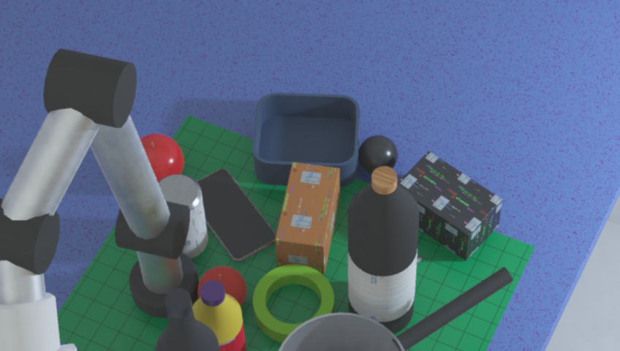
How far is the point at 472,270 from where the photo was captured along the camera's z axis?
2.095m

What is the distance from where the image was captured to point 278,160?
2204mm

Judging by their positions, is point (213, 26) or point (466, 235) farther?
point (213, 26)

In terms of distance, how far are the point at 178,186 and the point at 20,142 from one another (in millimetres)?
327

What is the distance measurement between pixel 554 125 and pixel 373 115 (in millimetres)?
265

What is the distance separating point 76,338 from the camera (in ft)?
6.722

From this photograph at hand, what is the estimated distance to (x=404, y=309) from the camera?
6.571 feet

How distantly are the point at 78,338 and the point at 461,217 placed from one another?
540mm

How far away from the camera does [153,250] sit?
1.935m

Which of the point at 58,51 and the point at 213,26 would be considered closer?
the point at 58,51

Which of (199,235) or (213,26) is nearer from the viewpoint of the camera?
(199,235)

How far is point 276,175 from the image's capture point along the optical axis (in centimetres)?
216.2

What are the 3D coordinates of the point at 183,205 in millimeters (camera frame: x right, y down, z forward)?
(-161, 39, 1944)

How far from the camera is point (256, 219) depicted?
214.1 cm

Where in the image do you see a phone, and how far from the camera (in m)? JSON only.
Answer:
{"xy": [234, 216], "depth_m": 2.145}

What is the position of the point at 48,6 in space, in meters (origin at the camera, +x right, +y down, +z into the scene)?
(-0.409, -0.263, 2.389)

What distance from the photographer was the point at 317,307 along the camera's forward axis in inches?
81.39

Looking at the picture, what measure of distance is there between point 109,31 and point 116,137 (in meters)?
0.721
